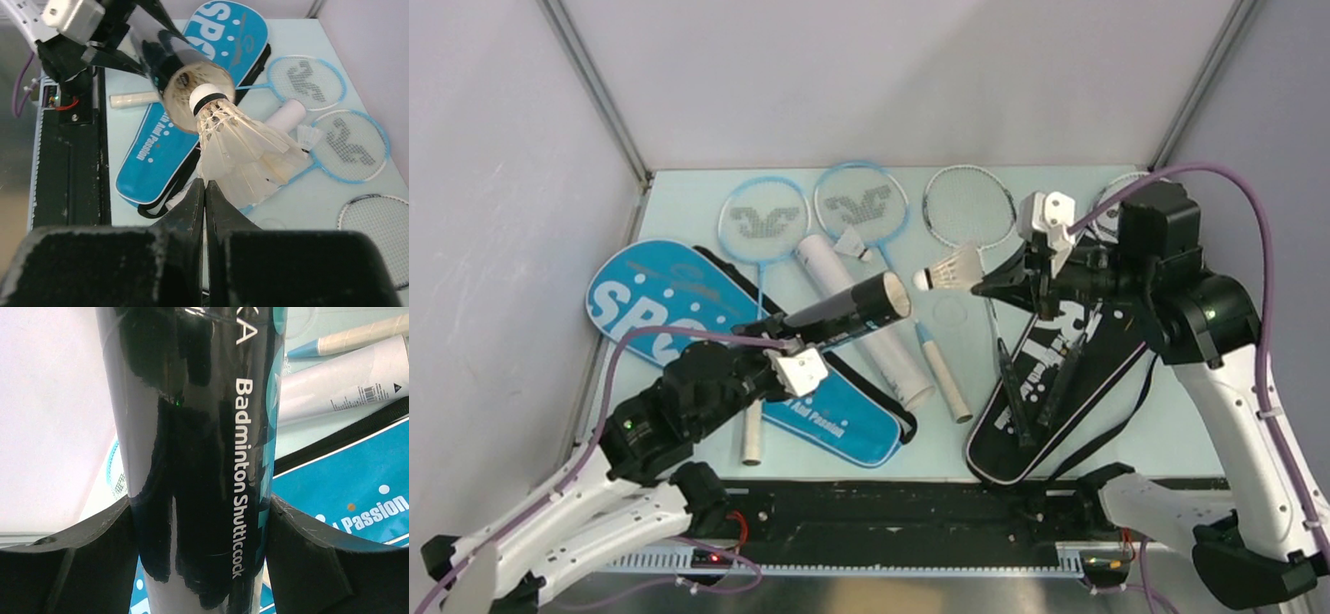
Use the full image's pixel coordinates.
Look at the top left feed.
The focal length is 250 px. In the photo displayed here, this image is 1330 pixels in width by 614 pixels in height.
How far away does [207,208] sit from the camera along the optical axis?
101 mm

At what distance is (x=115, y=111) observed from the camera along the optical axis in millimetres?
589

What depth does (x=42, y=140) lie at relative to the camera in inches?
20.97

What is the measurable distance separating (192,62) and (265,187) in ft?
0.386

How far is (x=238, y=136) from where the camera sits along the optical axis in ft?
0.492

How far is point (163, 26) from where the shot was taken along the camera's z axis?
31.6cm

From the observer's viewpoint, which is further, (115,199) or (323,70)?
(323,70)

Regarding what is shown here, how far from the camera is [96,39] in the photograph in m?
0.313

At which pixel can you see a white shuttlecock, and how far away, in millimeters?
(239,143), 149 millimeters

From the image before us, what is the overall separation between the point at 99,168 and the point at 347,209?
55.9cm

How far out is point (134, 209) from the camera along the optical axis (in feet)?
1.645

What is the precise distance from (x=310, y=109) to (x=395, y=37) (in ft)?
0.864

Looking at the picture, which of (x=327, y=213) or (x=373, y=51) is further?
(x=373, y=51)

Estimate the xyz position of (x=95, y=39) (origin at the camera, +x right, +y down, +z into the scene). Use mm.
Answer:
(-141, -146, 312)

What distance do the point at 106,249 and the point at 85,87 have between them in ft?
2.030

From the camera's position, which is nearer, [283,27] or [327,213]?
[327,213]

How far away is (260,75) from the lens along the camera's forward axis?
69.9cm

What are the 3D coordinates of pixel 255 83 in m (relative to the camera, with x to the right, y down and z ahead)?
(0.132, -0.196, 0.685)
